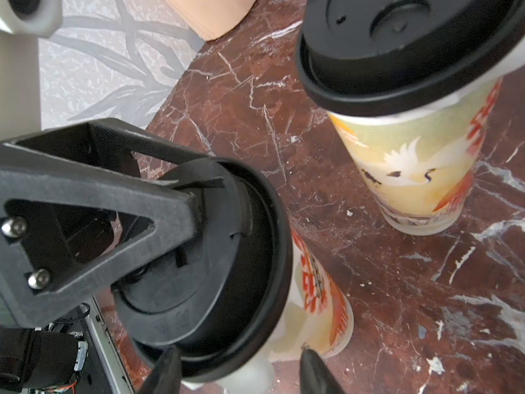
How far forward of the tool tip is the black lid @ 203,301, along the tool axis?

7 mm forward.

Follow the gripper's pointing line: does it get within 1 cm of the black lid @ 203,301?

no

